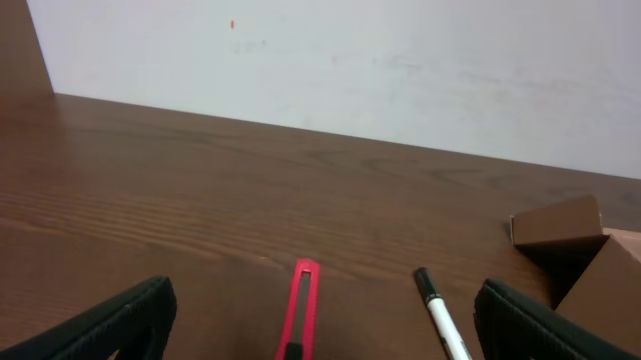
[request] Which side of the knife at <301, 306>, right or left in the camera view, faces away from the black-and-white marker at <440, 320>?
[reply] Left
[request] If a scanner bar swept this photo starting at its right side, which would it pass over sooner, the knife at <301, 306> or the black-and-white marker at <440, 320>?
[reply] The black-and-white marker
